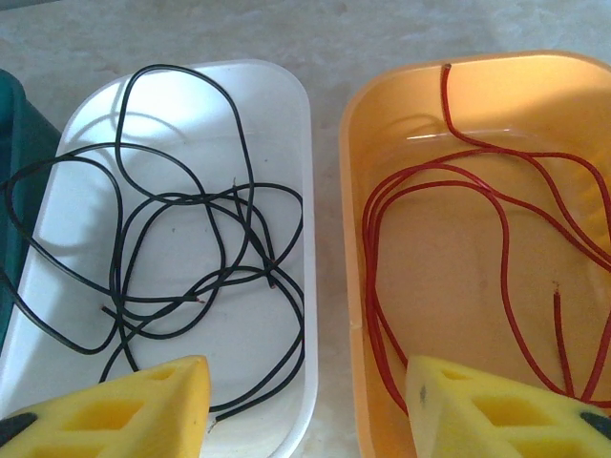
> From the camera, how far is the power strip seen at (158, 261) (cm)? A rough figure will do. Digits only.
no power strip in view
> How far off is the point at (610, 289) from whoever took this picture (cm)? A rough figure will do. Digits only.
22
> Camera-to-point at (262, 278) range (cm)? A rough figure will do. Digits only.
25
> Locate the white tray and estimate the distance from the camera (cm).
(306, 192), 20 cm
